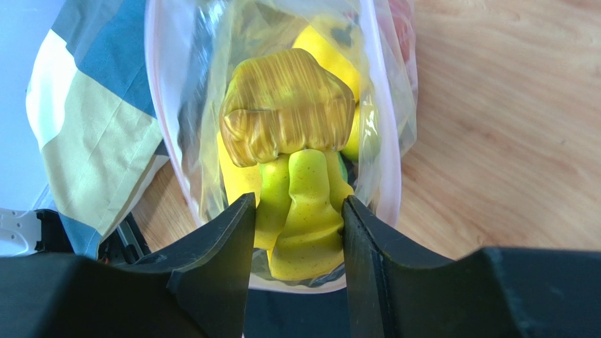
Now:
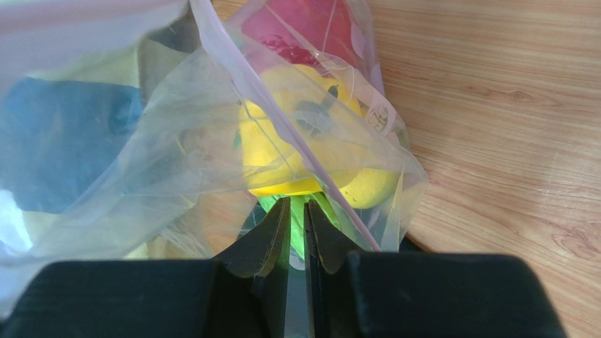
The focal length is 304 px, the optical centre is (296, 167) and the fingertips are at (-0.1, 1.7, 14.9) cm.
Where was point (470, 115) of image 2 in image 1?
[455, 139]
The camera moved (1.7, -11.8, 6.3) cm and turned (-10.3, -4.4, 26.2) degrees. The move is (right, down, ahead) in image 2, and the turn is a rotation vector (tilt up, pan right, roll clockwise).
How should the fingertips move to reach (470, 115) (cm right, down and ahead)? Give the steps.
Same point in image 1: (455, 139)
Lens distortion: small
Corrected for the turn = (455, 139) rotated by (10.3, 4.4, -26.2) degrees = (450, 1)
Parallax in y = 1 - 115 = -114 px
Pixels from centre = 1 - 167 = -166 px
Depth = (focal length * move down - pixels from centre * move ahead) / parallax = (304 * (-11.8) - (-166) * 6.3) / (-114) = (-3587.2 - (-1045.8)) / (-114) = -2541.4 / (-114) = 22.3 cm
Right of the camera ~ 12.9 cm
Down from the camera ~ -3.9 cm
Offset = (right, down, depth) - fingertips = (12.9, -3.9, 22.3) - (-0.1, 1.7, 14.9) = (13.0, -5.6, 7.4) cm
If I closed now, would that point be between the fingertips? no
